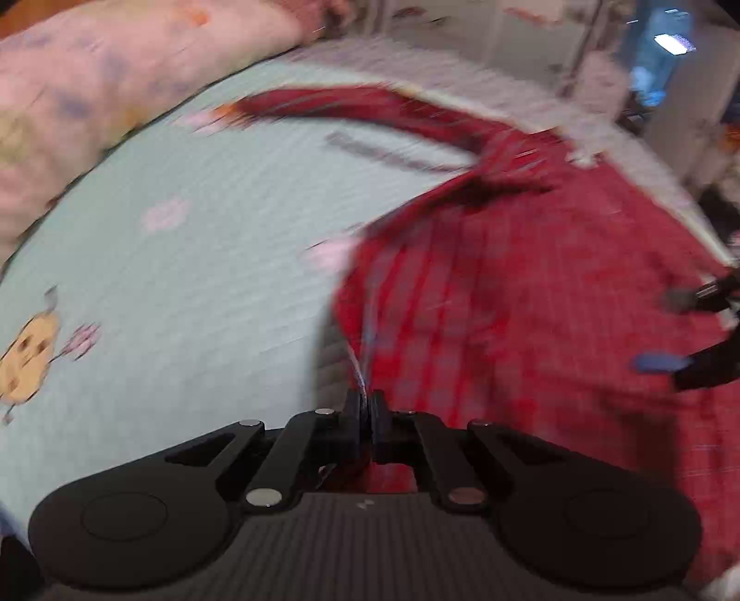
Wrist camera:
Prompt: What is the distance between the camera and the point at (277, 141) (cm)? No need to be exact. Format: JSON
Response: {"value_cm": 43}

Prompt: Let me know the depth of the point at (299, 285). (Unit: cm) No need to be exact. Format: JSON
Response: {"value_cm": 29}

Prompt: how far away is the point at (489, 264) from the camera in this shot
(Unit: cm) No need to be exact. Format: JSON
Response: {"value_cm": 33}

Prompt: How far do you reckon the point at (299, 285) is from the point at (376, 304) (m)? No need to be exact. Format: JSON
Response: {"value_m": 0.07}

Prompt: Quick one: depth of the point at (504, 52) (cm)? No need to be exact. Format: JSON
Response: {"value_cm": 152}

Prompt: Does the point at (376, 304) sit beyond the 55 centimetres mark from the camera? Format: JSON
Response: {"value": false}

